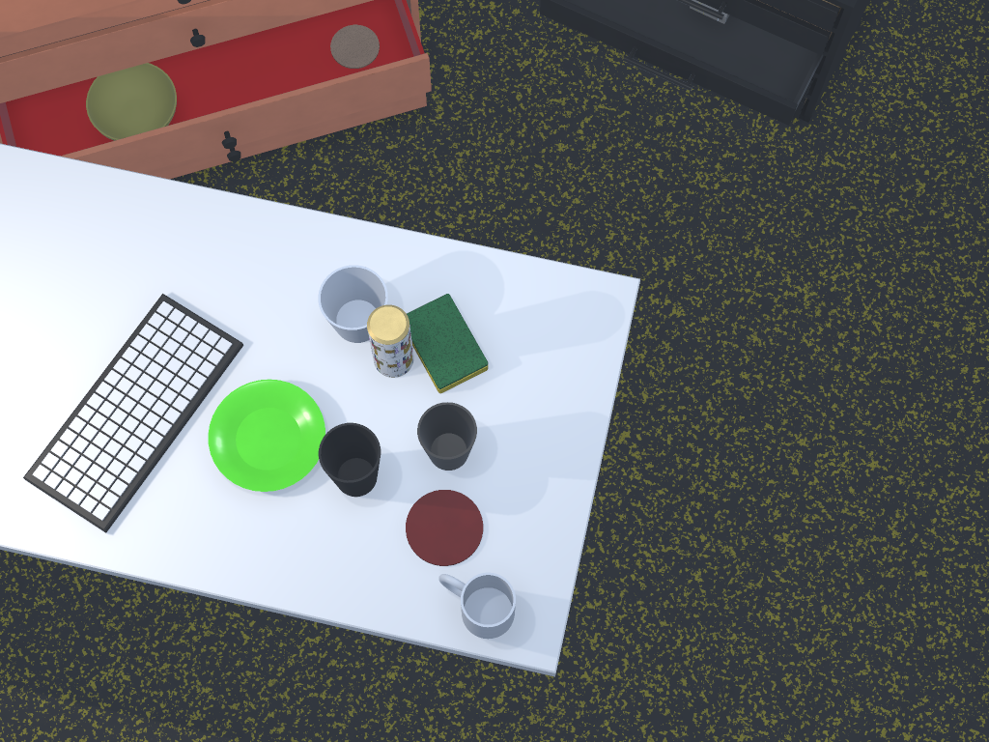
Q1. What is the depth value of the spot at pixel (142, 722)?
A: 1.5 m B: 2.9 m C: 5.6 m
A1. B

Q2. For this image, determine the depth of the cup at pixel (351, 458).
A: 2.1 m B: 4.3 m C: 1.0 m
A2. A

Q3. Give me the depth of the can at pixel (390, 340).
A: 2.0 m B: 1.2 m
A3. A

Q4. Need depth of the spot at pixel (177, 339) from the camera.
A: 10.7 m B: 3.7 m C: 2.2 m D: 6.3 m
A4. C

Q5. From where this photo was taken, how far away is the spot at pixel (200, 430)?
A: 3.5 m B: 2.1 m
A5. B

